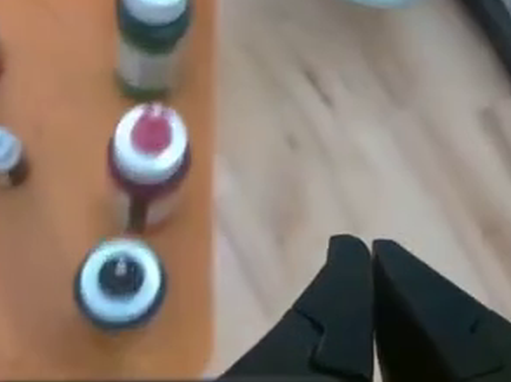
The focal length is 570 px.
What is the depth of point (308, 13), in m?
0.39
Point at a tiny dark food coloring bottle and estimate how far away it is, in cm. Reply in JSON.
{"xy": [119, 278], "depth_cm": 19.8}
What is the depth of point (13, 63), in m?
0.31
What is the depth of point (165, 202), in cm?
24.9
